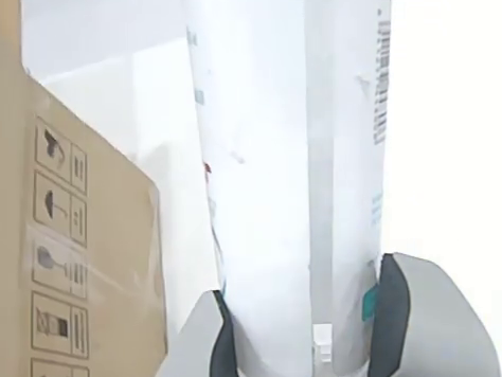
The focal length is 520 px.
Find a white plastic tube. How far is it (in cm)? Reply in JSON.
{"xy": [289, 11], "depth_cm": 7.7}
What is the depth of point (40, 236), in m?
0.307
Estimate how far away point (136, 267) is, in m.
0.410
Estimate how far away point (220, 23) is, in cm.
8.0
